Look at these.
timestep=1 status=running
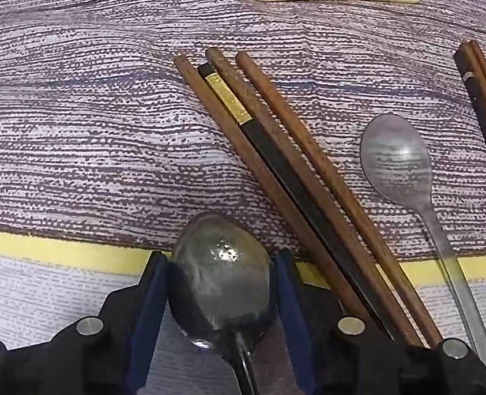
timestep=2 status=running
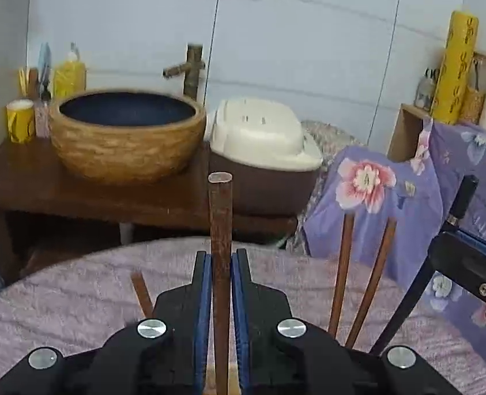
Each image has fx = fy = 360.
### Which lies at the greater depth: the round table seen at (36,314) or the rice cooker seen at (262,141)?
the rice cooker

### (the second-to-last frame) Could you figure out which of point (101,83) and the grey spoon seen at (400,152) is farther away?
point (101,83)

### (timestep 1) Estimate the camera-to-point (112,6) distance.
19.0 cm

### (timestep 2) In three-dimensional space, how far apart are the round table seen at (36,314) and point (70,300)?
5.4 cm

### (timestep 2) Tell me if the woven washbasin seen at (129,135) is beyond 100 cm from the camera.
no

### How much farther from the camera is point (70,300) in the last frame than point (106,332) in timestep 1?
36.7 cm

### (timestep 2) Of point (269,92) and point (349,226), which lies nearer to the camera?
point (349,226)

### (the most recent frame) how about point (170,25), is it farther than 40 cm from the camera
yes

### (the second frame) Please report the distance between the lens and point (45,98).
87.7 cm

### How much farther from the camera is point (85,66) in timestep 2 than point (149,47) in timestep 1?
78.0 cm

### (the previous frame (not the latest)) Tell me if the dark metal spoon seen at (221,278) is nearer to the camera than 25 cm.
yes

